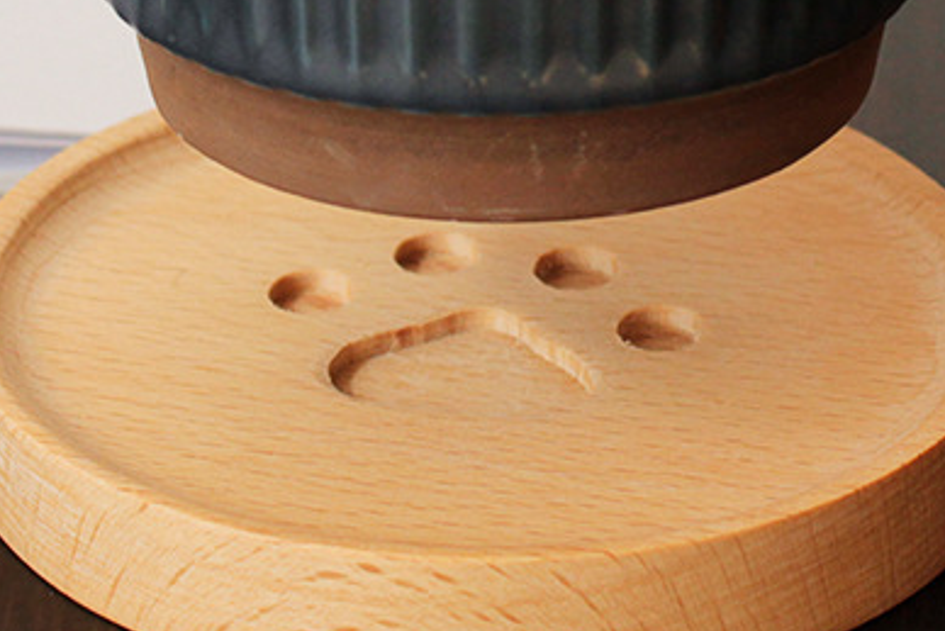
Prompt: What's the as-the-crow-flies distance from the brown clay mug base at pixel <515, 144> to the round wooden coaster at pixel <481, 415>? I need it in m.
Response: 0.045 m

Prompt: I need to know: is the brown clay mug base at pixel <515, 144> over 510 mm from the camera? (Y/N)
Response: N

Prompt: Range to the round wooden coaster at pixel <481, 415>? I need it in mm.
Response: 359 mm

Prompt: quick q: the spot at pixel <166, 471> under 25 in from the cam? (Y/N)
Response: Y

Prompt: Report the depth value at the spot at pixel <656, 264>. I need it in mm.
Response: 385 mm

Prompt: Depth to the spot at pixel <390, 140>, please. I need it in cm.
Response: 32.5 cm

